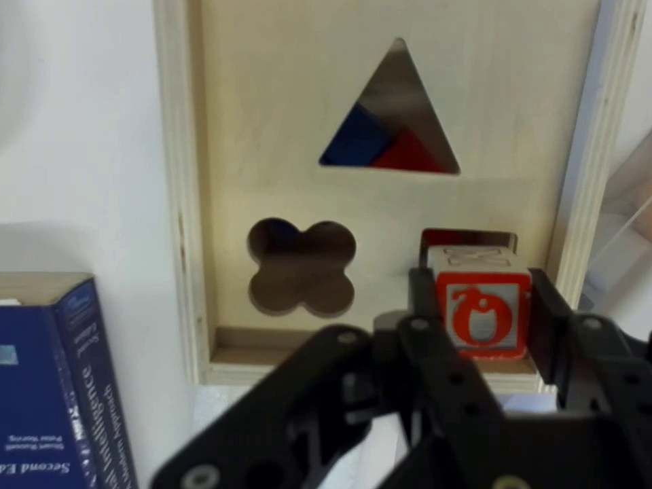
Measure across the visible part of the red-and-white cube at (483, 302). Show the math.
Physical size ≈ 4.0 cm
Endpoints: (476, 245), (491, 359)
Size in the image = √((491 − 476)² + (359 − 245)²) = 115 px
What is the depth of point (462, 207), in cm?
17.7
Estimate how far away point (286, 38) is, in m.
0.15
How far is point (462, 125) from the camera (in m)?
0.17
